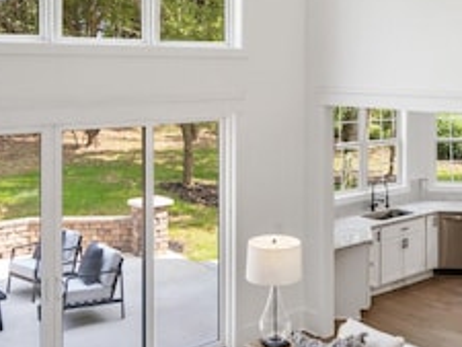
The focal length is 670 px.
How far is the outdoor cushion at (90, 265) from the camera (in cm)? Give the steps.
Endpoints: (96, 241), (86, 284)
Real span: about 37.9 cm
Span in pixels = sqrt((96 - 86)^2 + (284 - 241)^2) = 44 px
Depth = focal length * real span / span in pixels = 670 * 37.9 / 44 = 577.1 cm
